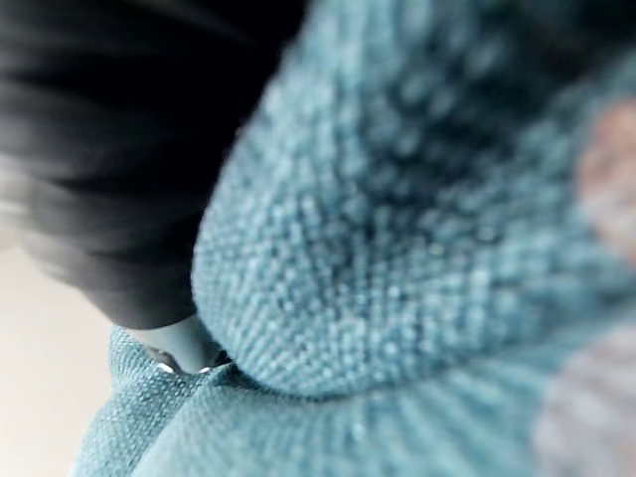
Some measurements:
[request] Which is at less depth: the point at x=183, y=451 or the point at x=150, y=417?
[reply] The point at x=183, y=451
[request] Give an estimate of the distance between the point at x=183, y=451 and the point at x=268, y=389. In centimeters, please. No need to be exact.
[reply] 2 cm
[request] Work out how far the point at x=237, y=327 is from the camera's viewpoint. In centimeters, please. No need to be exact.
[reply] 6 cm
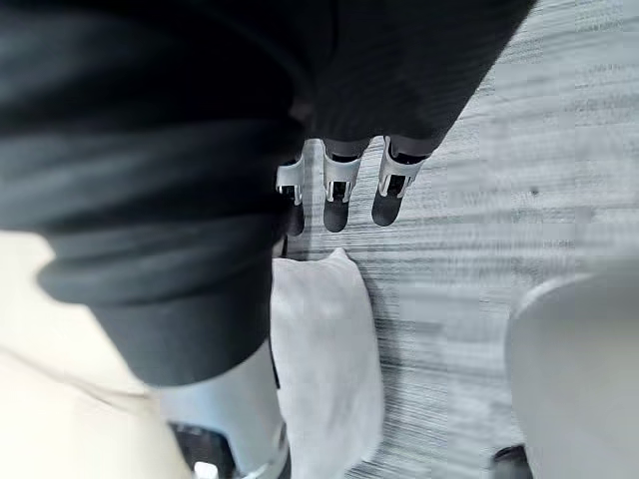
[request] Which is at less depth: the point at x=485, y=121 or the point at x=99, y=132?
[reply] The point at x=99, y=132
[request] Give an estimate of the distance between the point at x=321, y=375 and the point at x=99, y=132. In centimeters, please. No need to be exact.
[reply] 45 cm
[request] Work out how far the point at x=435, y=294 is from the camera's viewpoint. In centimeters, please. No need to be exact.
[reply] 55 cm
